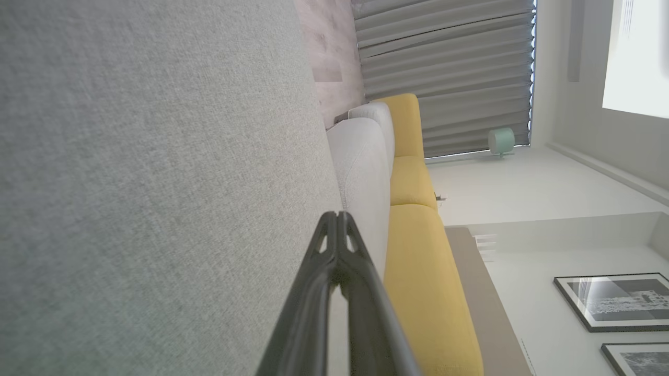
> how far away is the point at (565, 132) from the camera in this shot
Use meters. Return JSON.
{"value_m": 2.93}
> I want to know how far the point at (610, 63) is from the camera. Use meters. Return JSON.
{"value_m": 2.16}
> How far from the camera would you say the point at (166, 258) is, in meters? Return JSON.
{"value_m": 0.12}
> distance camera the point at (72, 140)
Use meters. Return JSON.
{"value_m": 0.09}
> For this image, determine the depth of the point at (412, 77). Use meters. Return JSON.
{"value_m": 3.28}
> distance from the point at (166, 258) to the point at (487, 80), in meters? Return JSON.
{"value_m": 3.90}
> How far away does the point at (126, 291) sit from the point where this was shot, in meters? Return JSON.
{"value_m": 0.10}
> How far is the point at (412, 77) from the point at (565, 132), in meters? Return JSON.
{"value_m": 1.95}
